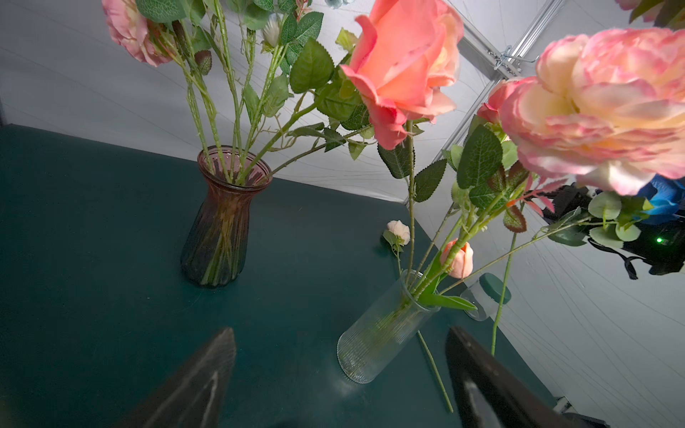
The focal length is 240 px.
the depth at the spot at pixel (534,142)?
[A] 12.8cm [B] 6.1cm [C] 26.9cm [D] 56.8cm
[A] 12.8cm
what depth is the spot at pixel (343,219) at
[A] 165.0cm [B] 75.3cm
[B] 75.3cm
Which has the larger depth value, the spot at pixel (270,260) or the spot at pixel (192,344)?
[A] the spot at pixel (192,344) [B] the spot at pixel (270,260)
[B] the spot at pixel (270,260)
